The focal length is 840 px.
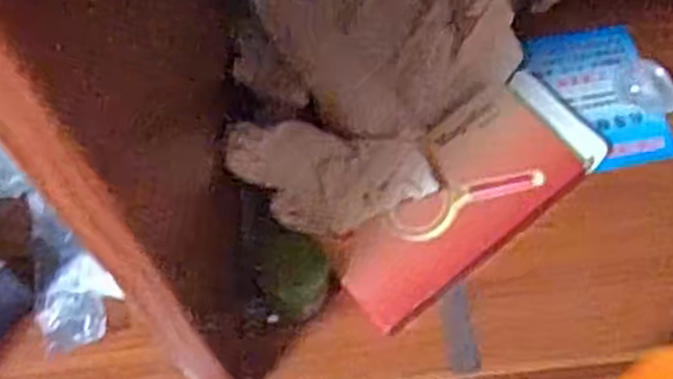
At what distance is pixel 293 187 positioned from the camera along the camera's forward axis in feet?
1.661

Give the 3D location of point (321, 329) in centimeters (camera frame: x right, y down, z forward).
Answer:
(-0.9, 8.4, 50.7)

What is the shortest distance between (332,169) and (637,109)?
215mm

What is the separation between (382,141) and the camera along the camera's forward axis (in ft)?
1.686

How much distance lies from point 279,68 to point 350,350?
0.187 metres

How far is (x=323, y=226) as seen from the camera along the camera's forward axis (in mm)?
508

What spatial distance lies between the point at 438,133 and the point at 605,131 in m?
0.116

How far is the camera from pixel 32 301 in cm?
51.8

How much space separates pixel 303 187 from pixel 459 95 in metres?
0.130

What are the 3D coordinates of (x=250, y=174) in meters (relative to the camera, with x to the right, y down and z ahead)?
(-0.051, -0.009, 0.501)

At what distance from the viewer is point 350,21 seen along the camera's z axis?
1.850ft

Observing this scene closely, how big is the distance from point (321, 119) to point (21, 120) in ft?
1.116

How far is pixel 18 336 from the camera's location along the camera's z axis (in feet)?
1.688

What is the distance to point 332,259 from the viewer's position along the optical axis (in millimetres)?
508

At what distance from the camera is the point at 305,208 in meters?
0.507

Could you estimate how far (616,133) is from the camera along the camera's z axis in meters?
0.557

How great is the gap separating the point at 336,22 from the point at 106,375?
264mm

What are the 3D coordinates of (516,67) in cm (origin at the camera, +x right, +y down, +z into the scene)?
(12.2, -8.3, 56.7)
